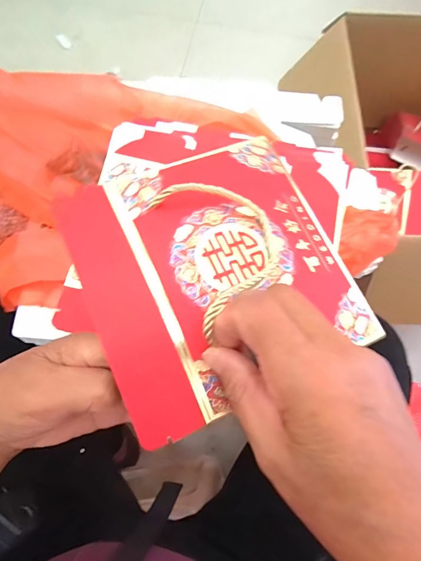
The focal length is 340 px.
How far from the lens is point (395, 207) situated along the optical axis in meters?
0.715

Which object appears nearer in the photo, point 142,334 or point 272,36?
point 142,334

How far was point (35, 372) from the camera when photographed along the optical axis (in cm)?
20.0

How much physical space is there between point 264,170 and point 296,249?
0.068 meters

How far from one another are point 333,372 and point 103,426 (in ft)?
0.586

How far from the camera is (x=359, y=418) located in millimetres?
134

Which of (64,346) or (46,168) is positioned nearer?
(64,346)

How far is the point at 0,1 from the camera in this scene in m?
1.217

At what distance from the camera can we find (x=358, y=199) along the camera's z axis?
36.5cm

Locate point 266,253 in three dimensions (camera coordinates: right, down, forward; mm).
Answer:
(38, -19, 234)

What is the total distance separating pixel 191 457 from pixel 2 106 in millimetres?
691

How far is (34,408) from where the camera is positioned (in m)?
0.194

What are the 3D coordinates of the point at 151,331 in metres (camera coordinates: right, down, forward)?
(-0.035, 0.030, 0.205)

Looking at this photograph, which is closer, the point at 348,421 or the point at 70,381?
the point at 348,421

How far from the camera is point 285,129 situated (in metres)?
0.390

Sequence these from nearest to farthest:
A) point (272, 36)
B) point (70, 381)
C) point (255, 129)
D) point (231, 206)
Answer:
1. point (70, 381)
2. point (231, 206)
3. point (255, 129)
4. point (272, 36)

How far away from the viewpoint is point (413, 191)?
715 millimetres

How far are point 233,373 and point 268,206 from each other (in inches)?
4.97

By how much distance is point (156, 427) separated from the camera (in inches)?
7.73

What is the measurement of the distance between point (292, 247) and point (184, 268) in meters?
0.078

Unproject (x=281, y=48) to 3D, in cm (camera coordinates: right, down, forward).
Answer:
(23.5, -76.3, 112.9)

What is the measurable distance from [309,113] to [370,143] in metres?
0.665

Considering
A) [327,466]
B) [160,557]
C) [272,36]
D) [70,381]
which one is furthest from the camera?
[272,36]
